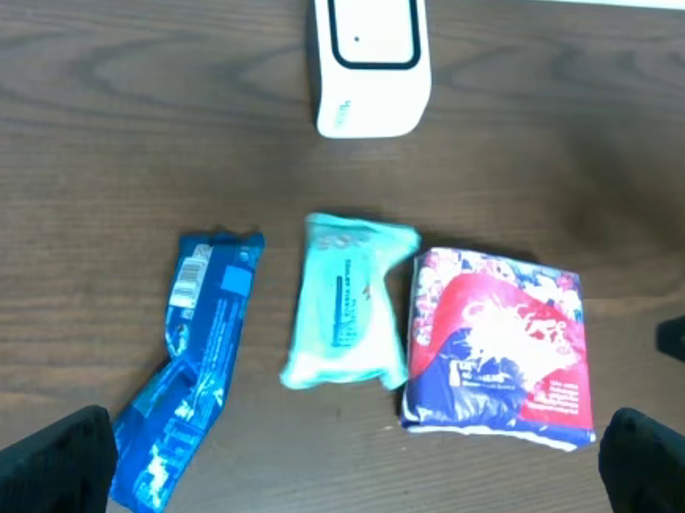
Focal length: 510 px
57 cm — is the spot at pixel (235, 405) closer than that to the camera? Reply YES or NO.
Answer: YES
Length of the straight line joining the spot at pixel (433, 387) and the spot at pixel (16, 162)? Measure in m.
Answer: 0.334
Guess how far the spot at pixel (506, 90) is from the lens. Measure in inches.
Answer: 19.4
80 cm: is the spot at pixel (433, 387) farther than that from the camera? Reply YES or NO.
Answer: NO
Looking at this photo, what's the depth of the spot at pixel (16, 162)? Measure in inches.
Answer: 14.7
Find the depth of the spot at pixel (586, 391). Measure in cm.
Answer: 34.4
